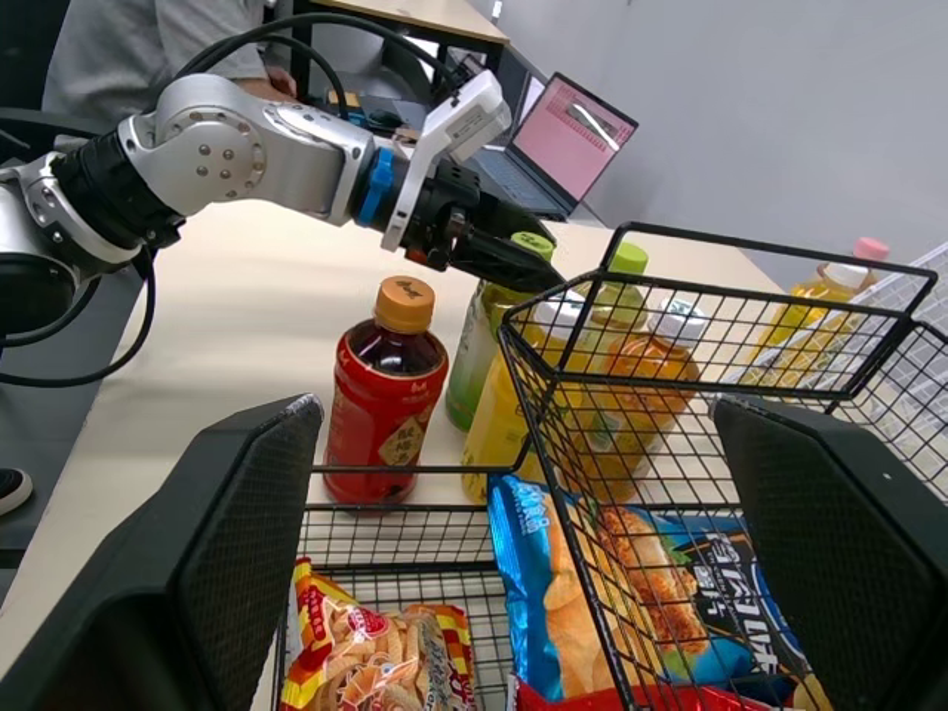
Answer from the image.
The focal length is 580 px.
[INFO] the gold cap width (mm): 30
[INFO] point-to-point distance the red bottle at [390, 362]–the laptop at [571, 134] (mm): 983
